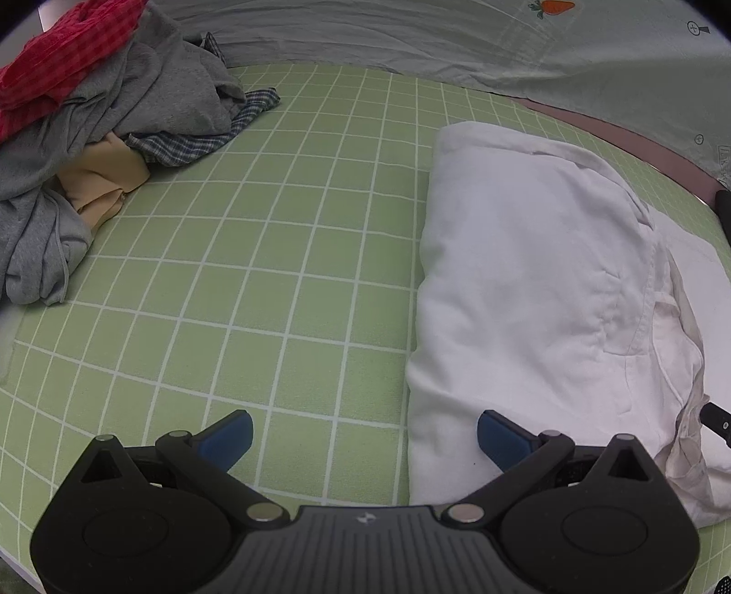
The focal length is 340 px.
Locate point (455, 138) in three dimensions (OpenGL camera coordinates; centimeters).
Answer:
(7.0, 14.6, -22.3)

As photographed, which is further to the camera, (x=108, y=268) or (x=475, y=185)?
(x=108, y=268)

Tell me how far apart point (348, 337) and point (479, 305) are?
0.08 m

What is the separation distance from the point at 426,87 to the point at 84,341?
19.88 inches

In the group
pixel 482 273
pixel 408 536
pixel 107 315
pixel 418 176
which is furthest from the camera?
pixel 418 176

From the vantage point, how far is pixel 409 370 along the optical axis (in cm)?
17.7

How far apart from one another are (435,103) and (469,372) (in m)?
0.38

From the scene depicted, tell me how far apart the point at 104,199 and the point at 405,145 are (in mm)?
297

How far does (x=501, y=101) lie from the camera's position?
0.40 metres

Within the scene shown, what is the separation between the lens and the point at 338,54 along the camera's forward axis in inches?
15.55

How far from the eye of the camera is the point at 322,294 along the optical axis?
0.22 m

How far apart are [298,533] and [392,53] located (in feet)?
1.87

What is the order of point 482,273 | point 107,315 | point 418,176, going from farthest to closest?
1. point 418,176
2. point 107,315
3. point 482,273

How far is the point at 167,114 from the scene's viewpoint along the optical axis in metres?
0.23

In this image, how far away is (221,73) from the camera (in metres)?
0.29

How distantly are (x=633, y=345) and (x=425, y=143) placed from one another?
27.3 centimetres

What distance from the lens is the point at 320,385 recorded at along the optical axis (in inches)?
7.62

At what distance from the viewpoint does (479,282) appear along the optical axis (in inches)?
6.84

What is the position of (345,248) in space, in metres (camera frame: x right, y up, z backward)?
(-0.013, 0.059, -0.239)

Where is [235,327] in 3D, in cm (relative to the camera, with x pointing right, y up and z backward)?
(-8.0, 0.2, -20.5)

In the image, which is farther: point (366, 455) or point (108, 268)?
point (108, 268)

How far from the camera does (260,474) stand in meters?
0.17

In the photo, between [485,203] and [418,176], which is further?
[418,176]
